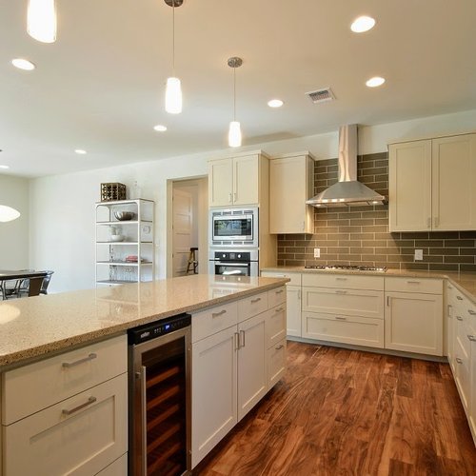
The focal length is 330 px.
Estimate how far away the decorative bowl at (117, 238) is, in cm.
582.8
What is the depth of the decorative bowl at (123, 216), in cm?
567.8
